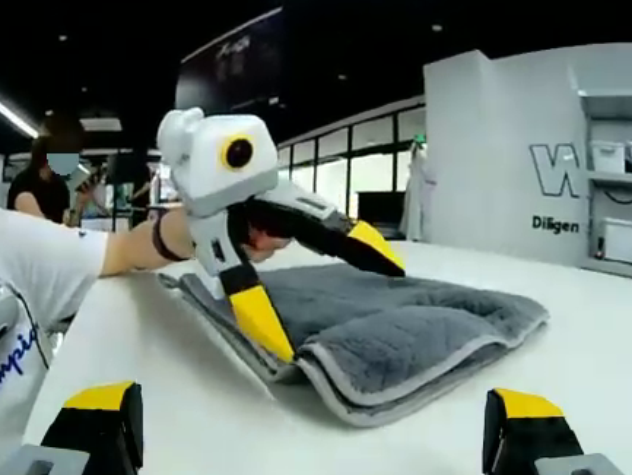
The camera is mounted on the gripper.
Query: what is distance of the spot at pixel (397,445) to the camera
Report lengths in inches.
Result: About 5.0 inches.
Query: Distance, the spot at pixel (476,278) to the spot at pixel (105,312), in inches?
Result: Looks like 24.6 inches.
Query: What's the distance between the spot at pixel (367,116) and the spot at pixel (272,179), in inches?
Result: Looks like 191.9 inches.
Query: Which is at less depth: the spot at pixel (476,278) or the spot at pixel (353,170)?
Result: That would be the spot at pixel (476,278).
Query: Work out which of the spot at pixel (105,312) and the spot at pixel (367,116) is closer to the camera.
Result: The spot at pixel (105,312) is closest.
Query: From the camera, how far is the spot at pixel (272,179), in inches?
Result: Its depth is about 9.6 inches.
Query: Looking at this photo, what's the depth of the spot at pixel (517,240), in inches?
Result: It's about 92.7 inches away.
